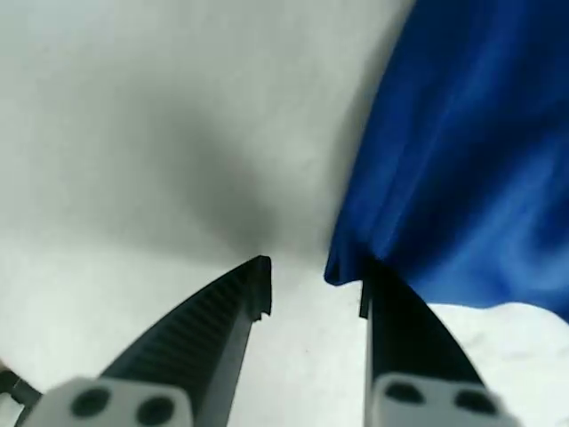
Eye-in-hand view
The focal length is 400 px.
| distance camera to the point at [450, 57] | 95 mm. |
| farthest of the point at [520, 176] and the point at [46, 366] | The point at [46, 366]. |
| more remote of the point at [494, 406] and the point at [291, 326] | The point at [291, 326]. |
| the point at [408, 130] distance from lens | 104 mm. |
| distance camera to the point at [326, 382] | 149 mm. |
